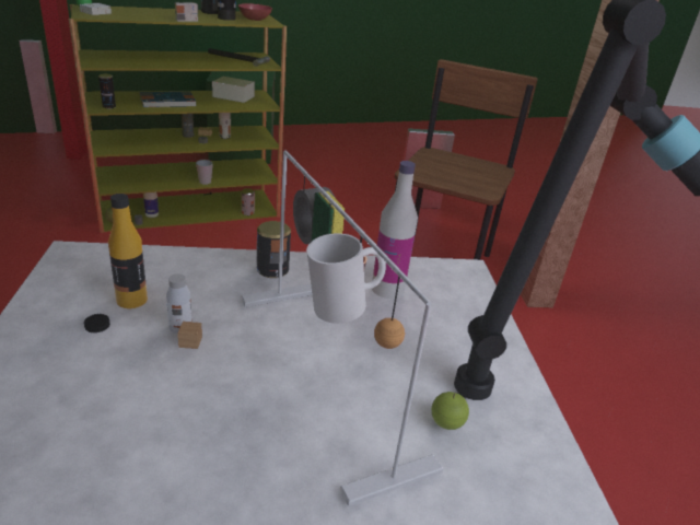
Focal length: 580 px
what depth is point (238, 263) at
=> Approx. 133.3 cm.
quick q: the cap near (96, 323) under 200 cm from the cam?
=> Yep.
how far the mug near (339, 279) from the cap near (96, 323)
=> Approx. 54.7 cm.
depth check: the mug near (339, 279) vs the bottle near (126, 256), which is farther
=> The bottle.
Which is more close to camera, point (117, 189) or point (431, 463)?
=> Point (431, 463).
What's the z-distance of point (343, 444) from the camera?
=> Approx. 91.1 cm.
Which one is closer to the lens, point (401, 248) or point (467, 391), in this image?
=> Point (467, 391).
